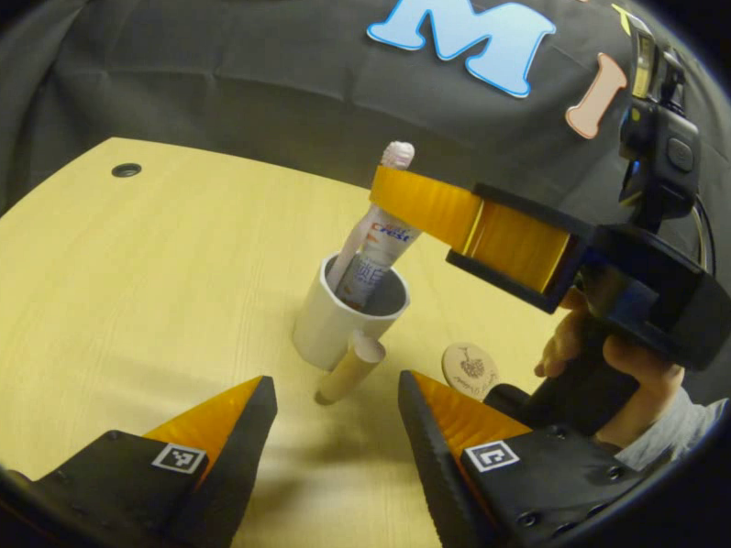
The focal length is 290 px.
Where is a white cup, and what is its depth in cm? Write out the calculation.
Position in the image: (327, 321)
Edge pixels: (306, 296), (385, 330)
Apparent size = sqrt((385 - 306)^2 + (330 - 296)^2) = 86 px
Physical size ≈ 7.2 cm
Depth = focal length * physical size / apparent size = 290 * 7.2 / 86 = 24.3 cm
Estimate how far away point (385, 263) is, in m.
0.21
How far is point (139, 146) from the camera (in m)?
0.52
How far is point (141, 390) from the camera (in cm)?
18.9
